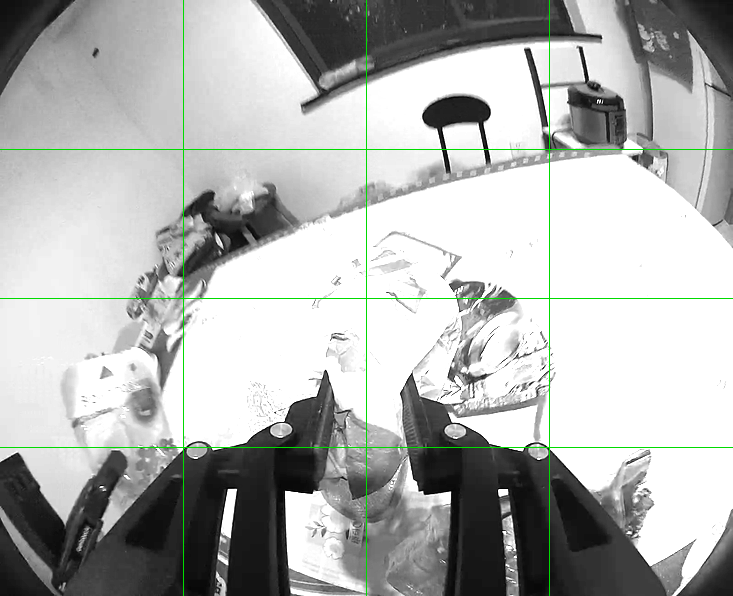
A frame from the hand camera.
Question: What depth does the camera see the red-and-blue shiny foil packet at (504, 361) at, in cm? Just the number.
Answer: 22.6

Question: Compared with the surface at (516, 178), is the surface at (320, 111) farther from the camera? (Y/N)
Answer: Y.

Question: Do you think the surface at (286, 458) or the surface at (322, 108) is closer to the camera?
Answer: surface at (286, 458)

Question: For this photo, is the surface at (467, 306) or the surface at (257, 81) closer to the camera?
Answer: surface at (467, 306)

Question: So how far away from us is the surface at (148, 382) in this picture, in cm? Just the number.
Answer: 20.0

